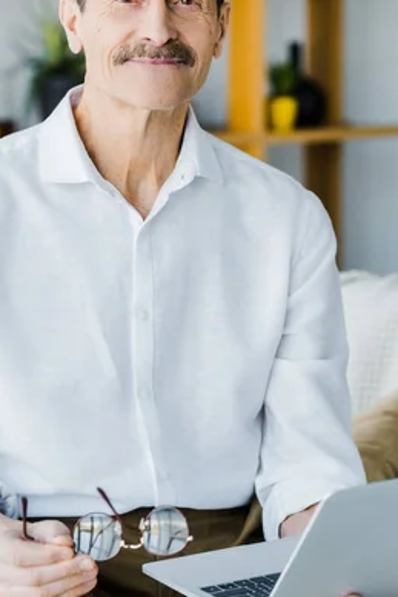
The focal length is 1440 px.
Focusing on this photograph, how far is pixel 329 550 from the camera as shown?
4.17 ft

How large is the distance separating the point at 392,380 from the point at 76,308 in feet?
2.52

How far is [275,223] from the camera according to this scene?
5.79ft

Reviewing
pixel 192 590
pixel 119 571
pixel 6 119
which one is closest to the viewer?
pixel 192 590

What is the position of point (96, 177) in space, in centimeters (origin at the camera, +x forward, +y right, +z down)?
(168, -12, -14)

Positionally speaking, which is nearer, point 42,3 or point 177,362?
point 177,362

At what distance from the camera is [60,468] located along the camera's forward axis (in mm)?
1642

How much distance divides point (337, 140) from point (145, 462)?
271 cm

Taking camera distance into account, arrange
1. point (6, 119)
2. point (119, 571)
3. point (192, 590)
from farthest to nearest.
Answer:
point (6, 119) > point (119, 571) > point (192, 590)

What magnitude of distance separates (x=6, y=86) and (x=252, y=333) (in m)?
2.36

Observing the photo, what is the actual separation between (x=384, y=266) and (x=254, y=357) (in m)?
2.85

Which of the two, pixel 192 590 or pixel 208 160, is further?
pixel 208 160

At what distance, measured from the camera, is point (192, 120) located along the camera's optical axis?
5.87ft

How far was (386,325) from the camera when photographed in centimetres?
233

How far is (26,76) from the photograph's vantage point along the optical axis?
12.9 feet

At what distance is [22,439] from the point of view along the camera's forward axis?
1.64 m

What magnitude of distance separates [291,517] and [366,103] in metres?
2.91

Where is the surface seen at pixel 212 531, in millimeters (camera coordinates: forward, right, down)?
(1711, 16, 275)

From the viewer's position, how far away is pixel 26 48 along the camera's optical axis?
3930 mm

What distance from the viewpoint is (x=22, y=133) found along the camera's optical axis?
1.74 meters

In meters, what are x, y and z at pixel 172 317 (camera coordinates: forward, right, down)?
(1.72, -0.03, 0.02)

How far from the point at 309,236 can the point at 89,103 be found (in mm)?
313

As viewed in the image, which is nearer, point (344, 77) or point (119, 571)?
point (119, 571)
